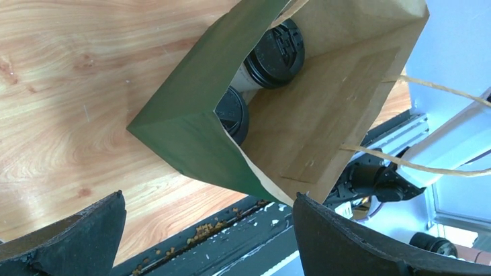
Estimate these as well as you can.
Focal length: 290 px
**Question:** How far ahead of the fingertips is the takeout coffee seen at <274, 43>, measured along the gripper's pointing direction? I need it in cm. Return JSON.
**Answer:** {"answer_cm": 24}

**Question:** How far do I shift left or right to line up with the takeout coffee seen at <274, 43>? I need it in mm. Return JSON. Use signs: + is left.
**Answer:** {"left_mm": -73}

